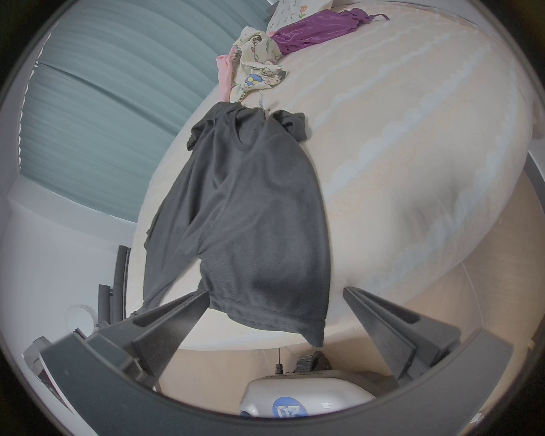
- What's the depth of the point at x=373, y=120 in this frame? [centimeters]
- The point at x=373, y=120 sits 10.1 cm from the camera.
- What's the extra depth of the point at x=190, y=173 beyond the point at x=241, y=323? [centimeters]
- Taking the point at x=241, y=323 as the reference, the point at x=190, y=173 is farther away by 19.3 cm.
- Tell me how far into the scene the point at x=214, y=113 sits, measured from the camera. [centimeters]
- The z-distance from the camera to the point at x=214, y=113 is 30.9 cm.
- quick check: the point at x=270, y=275 or the point at x=310, y=306 closer to cam?
- In this photo, of the point at x=270, y=275 and the point at x=310, y=306, the one closer to the camera is the point at x=310, y=306.
